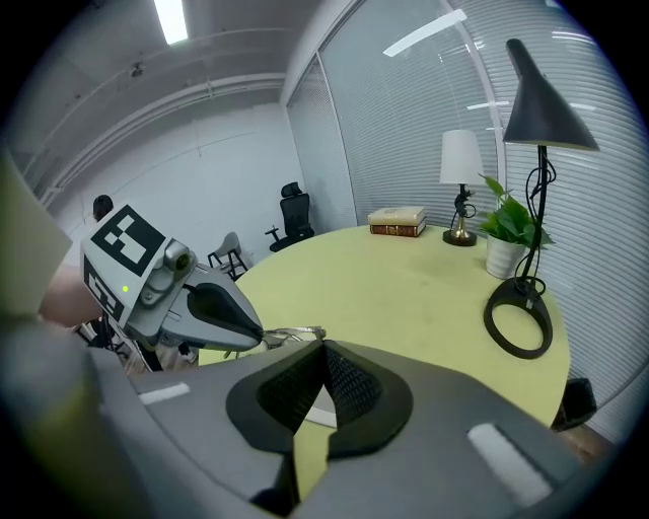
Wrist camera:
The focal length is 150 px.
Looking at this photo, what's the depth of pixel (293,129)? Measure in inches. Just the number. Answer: 71.8
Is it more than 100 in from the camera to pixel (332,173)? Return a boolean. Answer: false
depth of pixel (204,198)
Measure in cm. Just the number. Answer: 178.5
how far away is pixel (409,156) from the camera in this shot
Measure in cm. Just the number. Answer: 72.2
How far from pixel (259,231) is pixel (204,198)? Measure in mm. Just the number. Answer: 965
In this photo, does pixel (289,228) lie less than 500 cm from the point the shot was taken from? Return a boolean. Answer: true
